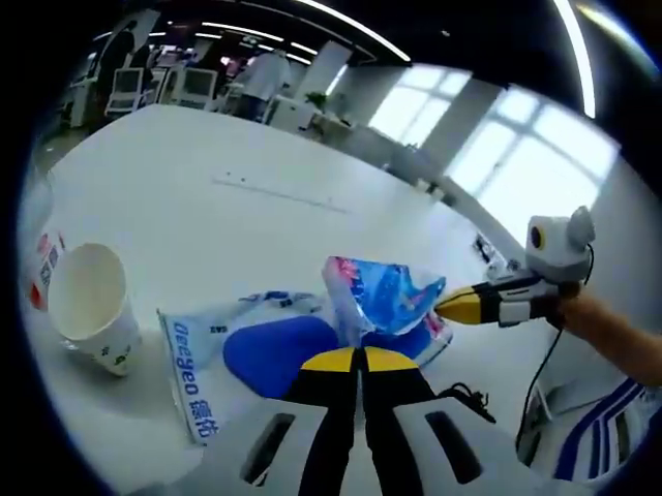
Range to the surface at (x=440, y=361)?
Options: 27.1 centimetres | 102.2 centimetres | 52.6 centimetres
27.1 centimetres
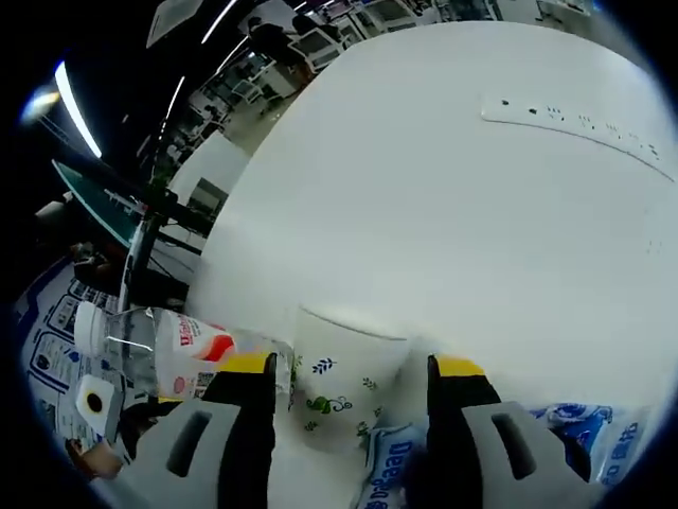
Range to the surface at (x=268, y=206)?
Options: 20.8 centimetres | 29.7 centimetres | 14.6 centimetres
29.7 centimetres
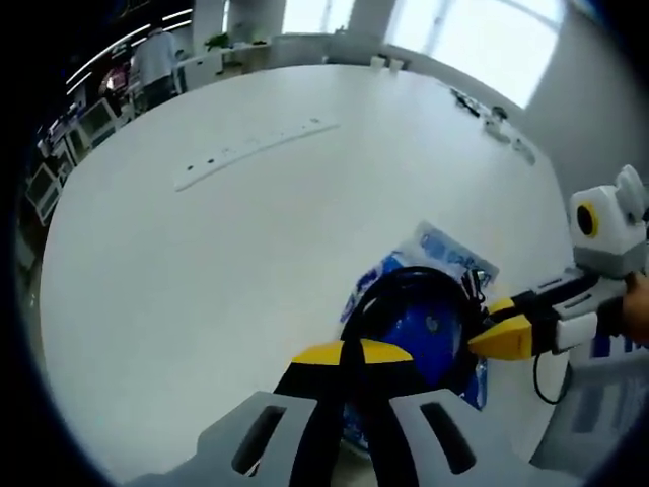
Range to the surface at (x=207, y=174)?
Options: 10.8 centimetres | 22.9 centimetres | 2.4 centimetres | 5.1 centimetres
22.9 centimetres
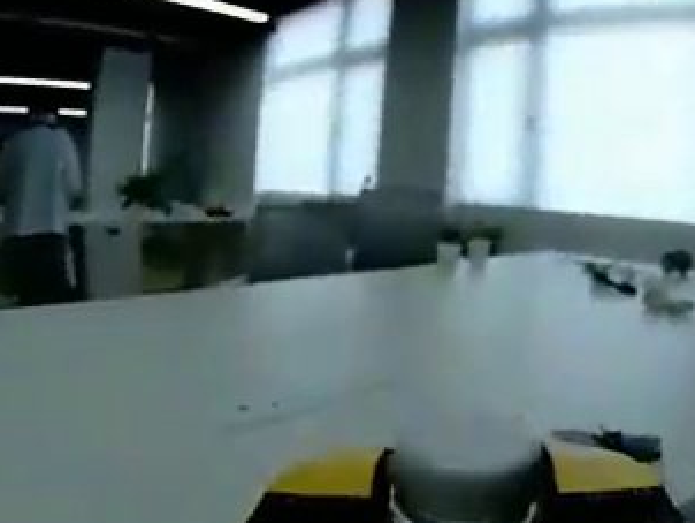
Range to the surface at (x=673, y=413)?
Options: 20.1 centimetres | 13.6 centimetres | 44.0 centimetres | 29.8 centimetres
44.0 centimetres
